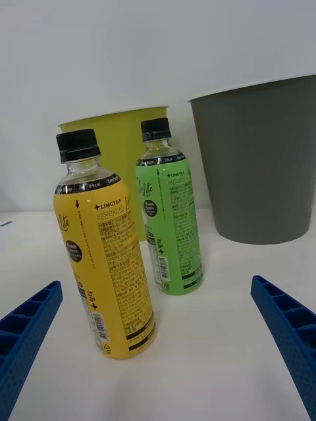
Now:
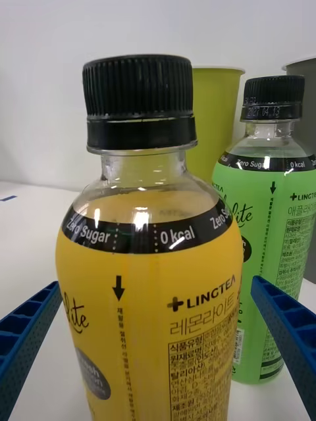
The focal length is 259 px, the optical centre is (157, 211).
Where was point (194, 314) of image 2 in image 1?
[104, 211]
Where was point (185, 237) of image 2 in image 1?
[97, 185]
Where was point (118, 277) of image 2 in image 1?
[76, 200]
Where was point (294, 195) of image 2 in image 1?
[169, 174]
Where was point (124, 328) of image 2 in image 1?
[81, 219]
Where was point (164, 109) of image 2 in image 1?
[85, 145]
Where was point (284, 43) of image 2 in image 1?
[196, 82]
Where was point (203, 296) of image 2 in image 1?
[106, 204]
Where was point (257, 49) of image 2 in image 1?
[179, 88]
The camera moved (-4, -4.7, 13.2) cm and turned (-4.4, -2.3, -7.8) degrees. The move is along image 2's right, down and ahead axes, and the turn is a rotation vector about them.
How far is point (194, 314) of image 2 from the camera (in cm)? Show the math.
Match in image 1: (104, 211)
Lens distortion: small
With the camera's turn undone = (104, 211) rotated by (4.4, 2.3, 7.8) degrees = (116, 185)
Parallax in y = 185 − 314 = -129 px
Pixels from centre = 185 − 211 = -26 px
Depth = (focal length × move down − pixels from centre × move ahead) ÷ parallax = (259 × (-4.7) − (-26) × 13.2) ÷ (-129) = (-1217.3 − (-343.2)) ÷ (-129) = -874.1 ÷ (-129) = 6.8 cm
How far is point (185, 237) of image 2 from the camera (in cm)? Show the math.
Match in image 1: (97, 185)
Lens distortion: small
With the camera's turn undone = (97, 185) rotated by (4.4, 2.3, 7.8) degrees = (113, 158)
Parallax in y = 158 − 237 = -79 px
Pixels from centre = 158 − 211 = -53 px
Depth = (focal length × move down − pixels from centre × move ahead) ÷ parallax = (259 × (-4.7) − (-53) × 13.2) ÷ (-79) = (-1217.3 − (-699.6)) ÷ (-79) = -517.7 ÷ (-79) = 6.6 cm
